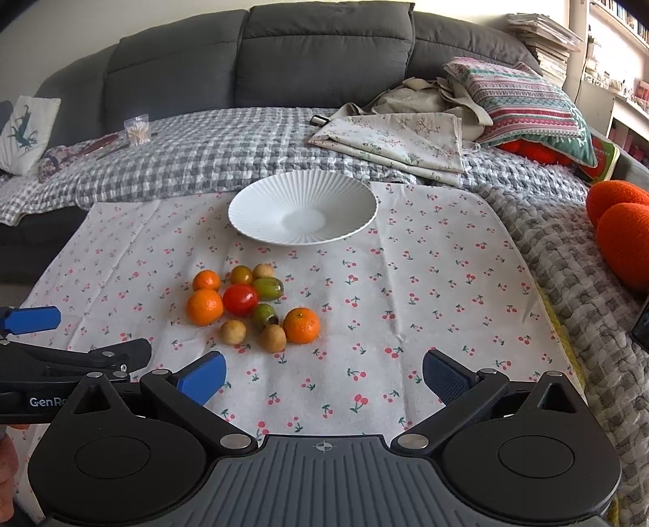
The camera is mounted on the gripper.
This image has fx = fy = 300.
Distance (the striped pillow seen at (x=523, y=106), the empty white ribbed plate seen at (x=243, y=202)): 66.8 centimetres
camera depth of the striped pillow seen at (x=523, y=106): 51.4 centimetres
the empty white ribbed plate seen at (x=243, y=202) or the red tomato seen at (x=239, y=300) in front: the red tomato
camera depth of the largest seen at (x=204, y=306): 30.0 centimetres
